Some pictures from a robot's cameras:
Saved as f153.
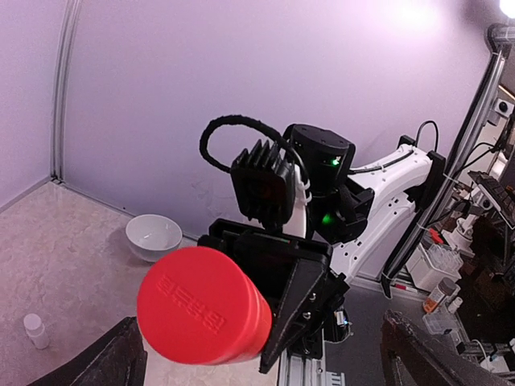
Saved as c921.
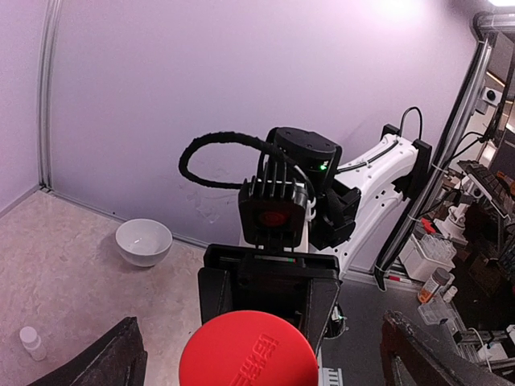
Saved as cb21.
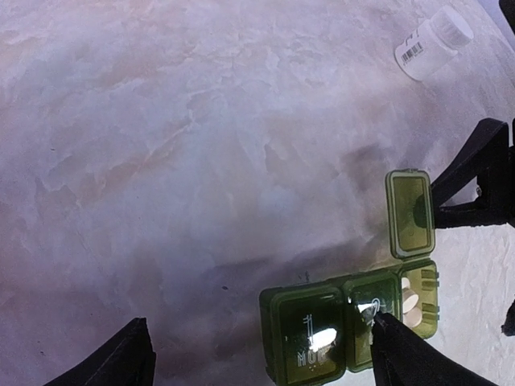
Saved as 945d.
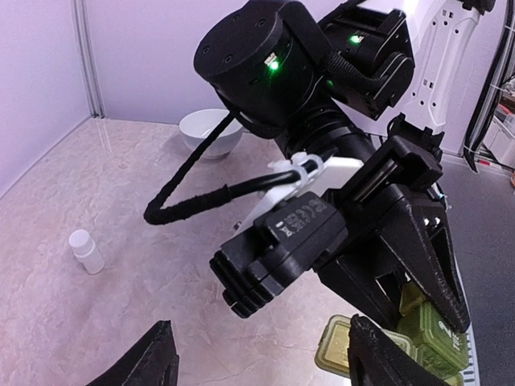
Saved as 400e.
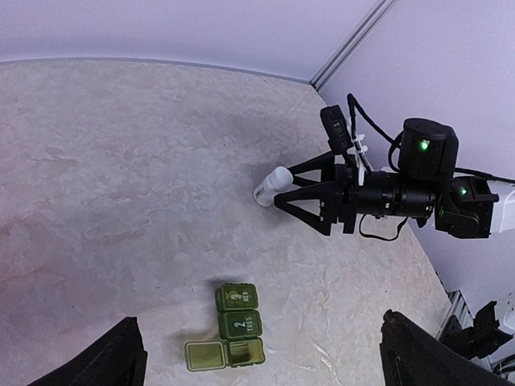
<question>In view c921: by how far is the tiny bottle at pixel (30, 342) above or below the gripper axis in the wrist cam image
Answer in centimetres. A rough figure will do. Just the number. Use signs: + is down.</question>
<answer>+23</answer>
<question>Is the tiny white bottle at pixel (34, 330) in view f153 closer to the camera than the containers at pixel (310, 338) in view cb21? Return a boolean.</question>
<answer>false</answer>
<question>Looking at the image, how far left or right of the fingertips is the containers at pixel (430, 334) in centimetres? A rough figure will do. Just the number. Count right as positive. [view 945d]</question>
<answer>+7</answer>
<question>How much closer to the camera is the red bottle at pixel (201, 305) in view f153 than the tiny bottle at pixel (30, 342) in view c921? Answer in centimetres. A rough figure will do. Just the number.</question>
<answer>17</answer>
